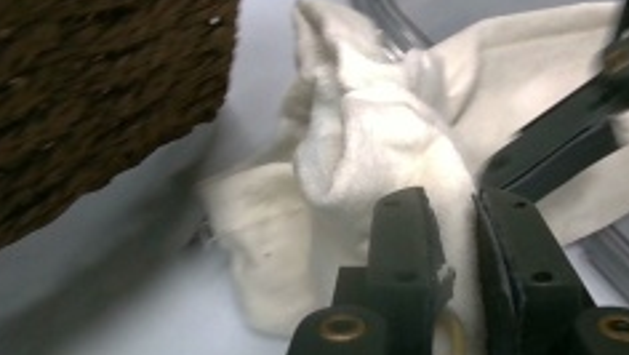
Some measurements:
From the lens, the spot at column 115, row 156 is about 15cm away.
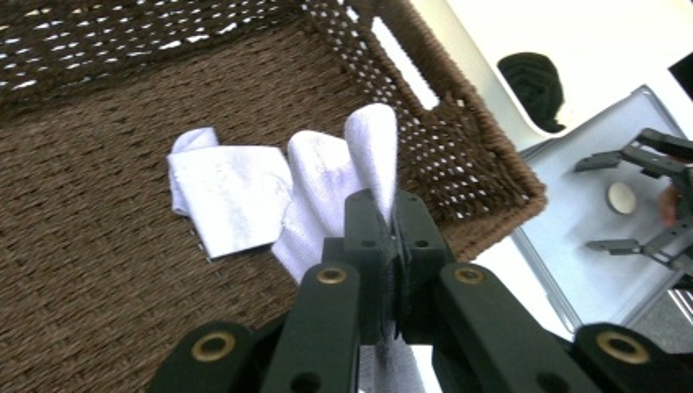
From the lens, the spot at column 463, row 33 is about 30cm away.
